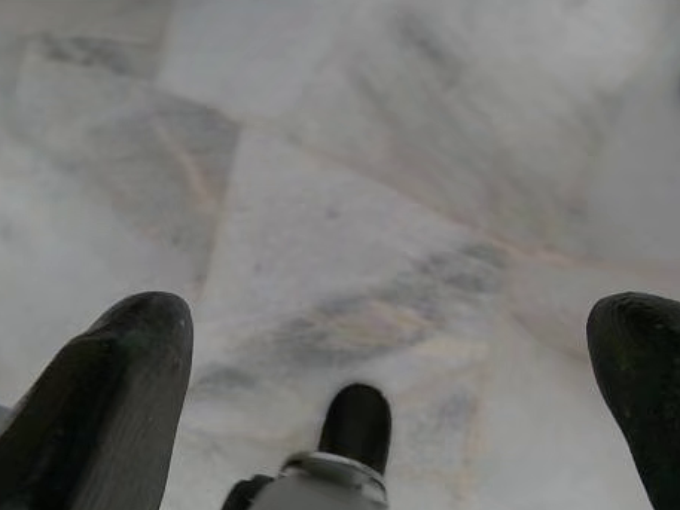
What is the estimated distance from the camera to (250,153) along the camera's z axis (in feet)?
2.430

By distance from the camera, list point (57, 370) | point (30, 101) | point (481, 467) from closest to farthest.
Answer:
point (57, 370), point (481, 467), point (30, 101)

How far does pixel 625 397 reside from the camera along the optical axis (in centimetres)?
9.3

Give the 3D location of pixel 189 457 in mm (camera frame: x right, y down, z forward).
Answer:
(-180, 239, 696)

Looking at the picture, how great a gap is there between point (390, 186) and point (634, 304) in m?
0.633

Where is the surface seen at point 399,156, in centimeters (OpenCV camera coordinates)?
(6.7, -11.6, 72.5)

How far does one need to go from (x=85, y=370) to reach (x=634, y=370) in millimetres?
75

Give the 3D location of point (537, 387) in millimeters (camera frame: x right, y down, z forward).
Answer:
(216, 147, 683)

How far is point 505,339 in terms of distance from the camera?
69.1 cm

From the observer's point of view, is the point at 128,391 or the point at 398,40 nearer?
the point at 128,391

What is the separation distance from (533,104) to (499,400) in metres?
0.344

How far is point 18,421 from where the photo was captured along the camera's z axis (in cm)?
6.0

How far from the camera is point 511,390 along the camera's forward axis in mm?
683

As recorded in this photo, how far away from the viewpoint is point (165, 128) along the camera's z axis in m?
0.764

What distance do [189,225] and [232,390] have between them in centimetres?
20.8

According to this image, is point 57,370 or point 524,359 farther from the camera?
point 524,359

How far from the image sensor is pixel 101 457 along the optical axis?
60 mm

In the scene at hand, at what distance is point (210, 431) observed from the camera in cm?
69.7

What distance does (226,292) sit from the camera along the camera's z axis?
71.7 centimetres

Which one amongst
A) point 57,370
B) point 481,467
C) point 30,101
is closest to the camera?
point 57,370

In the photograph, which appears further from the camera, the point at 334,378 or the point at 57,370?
the point at 334,378

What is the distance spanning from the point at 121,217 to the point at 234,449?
32.0cm

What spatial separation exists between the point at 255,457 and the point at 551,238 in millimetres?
422
